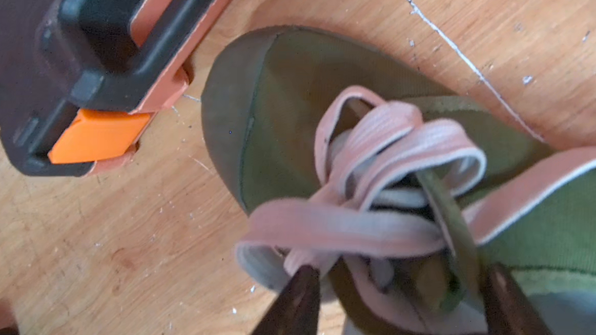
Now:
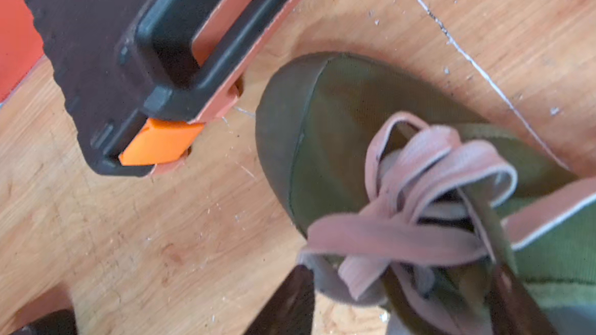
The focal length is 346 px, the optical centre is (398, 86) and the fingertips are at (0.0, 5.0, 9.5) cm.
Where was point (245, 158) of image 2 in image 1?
[198, 150]
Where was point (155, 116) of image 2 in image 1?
[87, 106]
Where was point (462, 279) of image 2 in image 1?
[422, 271]
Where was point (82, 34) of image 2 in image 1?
[0, 18]
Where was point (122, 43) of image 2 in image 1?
[44, 26]
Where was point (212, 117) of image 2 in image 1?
[159, 107]
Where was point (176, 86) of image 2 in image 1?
[109, 71]
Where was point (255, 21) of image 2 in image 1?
out of view
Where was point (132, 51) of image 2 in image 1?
[56, 34]
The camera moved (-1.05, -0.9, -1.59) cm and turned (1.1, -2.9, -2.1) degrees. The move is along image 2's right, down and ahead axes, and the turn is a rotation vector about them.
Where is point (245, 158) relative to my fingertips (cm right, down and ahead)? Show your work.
Same point in image 1: (198, 150)
Lens distortion: small
With the camera's turn undone = (198, 150) rotated by (-1.1, 2.9, 2.1) degrees = (218, 148)
Shift in x = 218 - 245 = -27 px
Pixels from centre = 218 - 398 = -180 px
Depth = (focal length * move right - pixels from centre * move ahead) / shift = (346 * (-1.05) - (-180) * (-1.59)) / (-27) = (-363.3 - 286.2) / (-27) = -649.5 / (-27) = 24.1 cm
Right of the camera ~ -10.7 cm
Down from the camera ~ 4.7 cm
From the fingertips = (right, down, depth) - fingertips = (-10.7, 4.7, 24.1) - (0.0, 5.0, 9.5) = (-10.7, -0.3, 14.6) cm
Would closing now pinch that exact spot? no
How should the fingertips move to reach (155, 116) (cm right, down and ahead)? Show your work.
Same point in image 1: (87, 106)
Lens distortion: small
With the camera's turn undone = (87, 106) rotated by (-1.1, 2.9, 2.1) degrees = (116, 101)
Shift in x = 116 - 155 = -39 px
Pixels from centre = 116 - 398 = -282 px
Depth = (focal length * move right - pixels from centre * move ahead) / shift = (346 * (-1.05) - (-282) * (-1.59)) / (-39) = (-363.3 - 448.38) / (-39) = -811.68 / (-39) = 20.8 cm
Right of the camera = (x - centre x) * depth / focal length = (155 - 398) * 20.8 / 346 = -14.6 cm
Down from the camera = (y - centre y) * depth / focal length = (116 - 86) * 20.8 / 346 = 1.8 cm
From the fingertips = (right, down, depth) - fingertips = (-14.6, 1.8, 20.8) - (0.0, 5.0, 9.5) = (-14.6, -3.2, 11.3) cm
Would closing now pinch that exact spot? no
